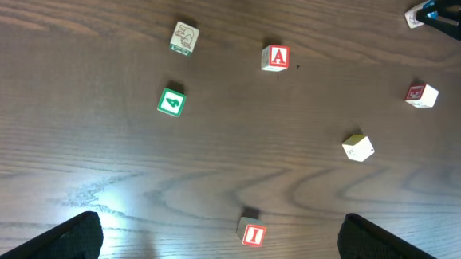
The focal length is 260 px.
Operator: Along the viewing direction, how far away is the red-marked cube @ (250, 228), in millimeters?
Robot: ~371mm
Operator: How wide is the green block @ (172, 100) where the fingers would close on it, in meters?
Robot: ~0.029m
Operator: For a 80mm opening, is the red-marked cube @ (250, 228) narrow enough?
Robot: yes
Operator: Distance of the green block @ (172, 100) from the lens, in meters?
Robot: ~0.333m
